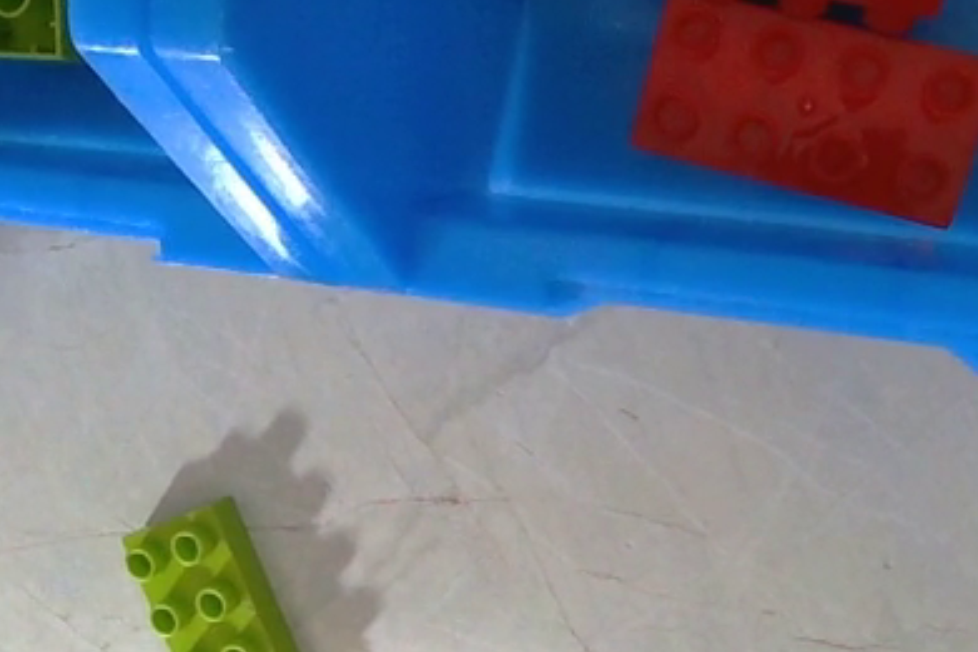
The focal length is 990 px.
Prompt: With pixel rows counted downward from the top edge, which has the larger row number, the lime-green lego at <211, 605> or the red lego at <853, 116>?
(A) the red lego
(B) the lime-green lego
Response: B

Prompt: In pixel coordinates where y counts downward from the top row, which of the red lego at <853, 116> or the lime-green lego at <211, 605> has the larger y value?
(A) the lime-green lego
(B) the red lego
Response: A

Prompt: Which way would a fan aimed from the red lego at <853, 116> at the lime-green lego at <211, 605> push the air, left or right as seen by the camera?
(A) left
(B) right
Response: A

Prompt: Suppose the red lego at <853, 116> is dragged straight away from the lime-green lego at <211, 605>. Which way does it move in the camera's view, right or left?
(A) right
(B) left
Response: A

